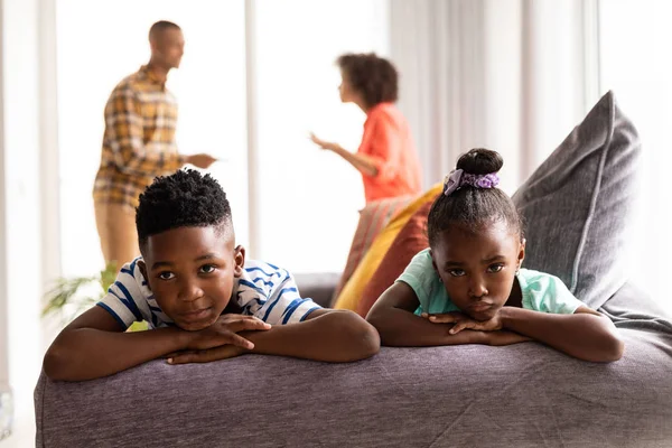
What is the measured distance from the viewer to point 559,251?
5.71ft

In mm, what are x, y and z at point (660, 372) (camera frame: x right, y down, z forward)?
(549, 251, 1392)

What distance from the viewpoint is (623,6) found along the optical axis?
9.86ft

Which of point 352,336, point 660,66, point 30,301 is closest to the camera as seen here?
point 352,336

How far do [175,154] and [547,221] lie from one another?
2.38 metres

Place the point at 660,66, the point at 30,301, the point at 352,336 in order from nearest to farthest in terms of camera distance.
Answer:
the point at 352,336, the point at 660,66, the point at 30,301

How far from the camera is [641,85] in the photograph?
2887 millimetres

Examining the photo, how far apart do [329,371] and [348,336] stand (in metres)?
0.06

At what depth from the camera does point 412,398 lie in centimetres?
130

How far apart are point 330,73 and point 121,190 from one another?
1420mm

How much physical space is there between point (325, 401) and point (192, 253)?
0.33 meters

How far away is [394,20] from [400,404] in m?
3.47

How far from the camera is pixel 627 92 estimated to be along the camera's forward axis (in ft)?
9.64

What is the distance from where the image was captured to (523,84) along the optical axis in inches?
148

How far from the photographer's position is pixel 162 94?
3.74 meters

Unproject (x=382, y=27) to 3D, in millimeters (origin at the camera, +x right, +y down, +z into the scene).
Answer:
(255, -1080, 4516)

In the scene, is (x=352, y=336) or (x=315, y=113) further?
(x=315, y=113)

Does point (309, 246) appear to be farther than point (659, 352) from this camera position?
Yes

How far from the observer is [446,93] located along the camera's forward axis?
4.34m

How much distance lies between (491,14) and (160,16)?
1789mm

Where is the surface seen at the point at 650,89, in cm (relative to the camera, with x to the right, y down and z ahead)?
(109, -47, 284)

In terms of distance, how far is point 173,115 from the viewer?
382cm

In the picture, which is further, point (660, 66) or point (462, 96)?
point (462, 96)
